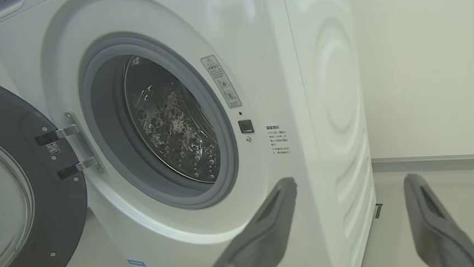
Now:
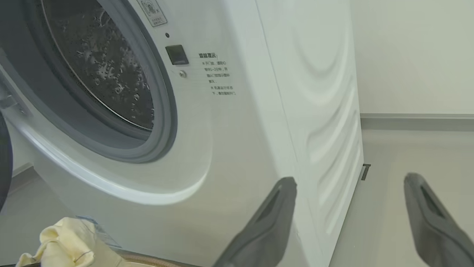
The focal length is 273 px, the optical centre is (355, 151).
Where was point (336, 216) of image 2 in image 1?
[358, 251]
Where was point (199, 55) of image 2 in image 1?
[267, 127]
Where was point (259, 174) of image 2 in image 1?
[302, 212]
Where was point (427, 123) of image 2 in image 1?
[431, 165]
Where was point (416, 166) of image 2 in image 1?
hidden
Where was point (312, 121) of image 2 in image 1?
[338, 168]
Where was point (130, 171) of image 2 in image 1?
[187, 216]
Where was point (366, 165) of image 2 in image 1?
[379, 205]
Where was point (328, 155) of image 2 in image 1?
[350, 196]
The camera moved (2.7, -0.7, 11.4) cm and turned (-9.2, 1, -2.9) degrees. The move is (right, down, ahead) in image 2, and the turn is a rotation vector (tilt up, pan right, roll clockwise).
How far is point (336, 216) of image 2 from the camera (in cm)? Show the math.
In image 1: (358, 251)
Lens distortion: small
With the camera's turn undone = (358, 251) rotated by (9.2, -1, 2.9) degrees = (349, 204)
Shift in x = 349 − 336 = 13 px
Pixels from centre = 349 − 355 = -6 px
Depth = (focal length × move right − pixels from centre × move ahead) ÷ shift = (273 × 2.7 − (-6) × 11.4) ÷ 13 = (737.1 − (-68.4)) ÷ 13 = 805.5 ÷ 13 = 62.0 cm
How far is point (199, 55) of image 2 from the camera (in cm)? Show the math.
In image 1: (267, 127)
Lens distortion: small
With the camera's turn undone = (267, 127) rotated by (9.2, -1, 2.9) degrees = (262, 77)
Shift in x = 262 − 199 = 63 px
Pixels from centre = 262 − 355 = -93 px
Depth = (focal length × move right − pixels from centre × move ahead) ÷ shift = (273 × 2.7 − (-93) × 11.4) ÷ 63 = (737.1 − (-1060.2)) ÷ 63 = 1797.3 ÷ 63 = 28.5 cm
